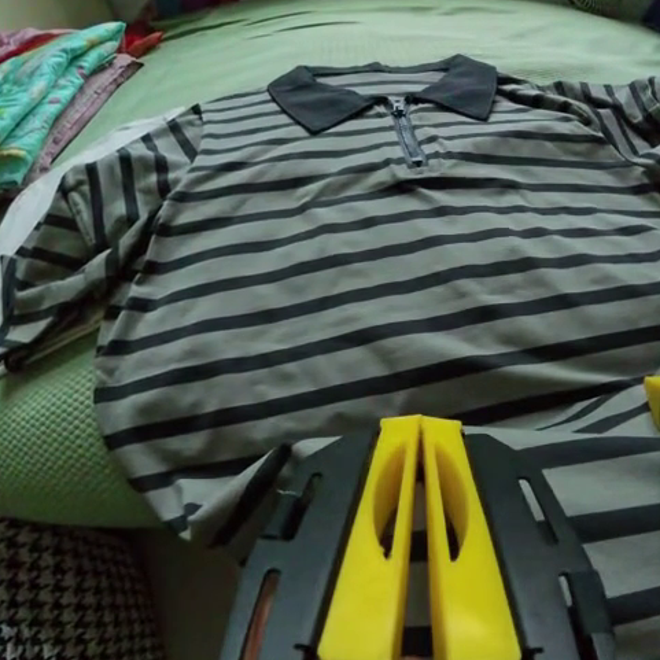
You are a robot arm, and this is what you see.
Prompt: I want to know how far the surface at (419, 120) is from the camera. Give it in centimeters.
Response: 42.6cm

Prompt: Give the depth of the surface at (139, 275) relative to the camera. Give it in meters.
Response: 0.339m

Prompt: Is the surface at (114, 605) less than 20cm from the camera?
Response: No

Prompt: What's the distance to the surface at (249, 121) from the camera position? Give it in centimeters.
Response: 45.5cm

